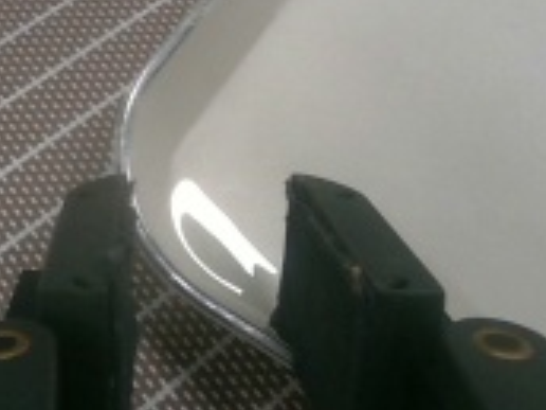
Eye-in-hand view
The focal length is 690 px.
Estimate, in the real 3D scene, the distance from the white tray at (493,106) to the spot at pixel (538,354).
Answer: About 7.6 centimeters
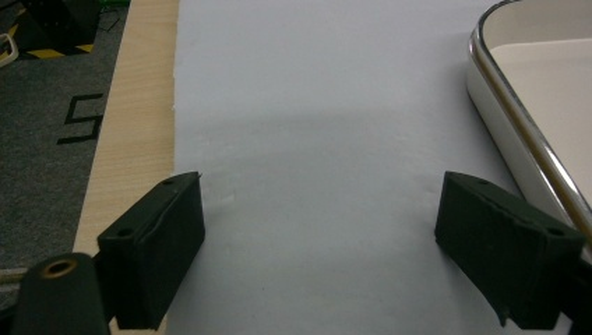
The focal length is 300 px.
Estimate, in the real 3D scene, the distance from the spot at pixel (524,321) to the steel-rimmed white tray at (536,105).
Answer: About 10.5 centimeters
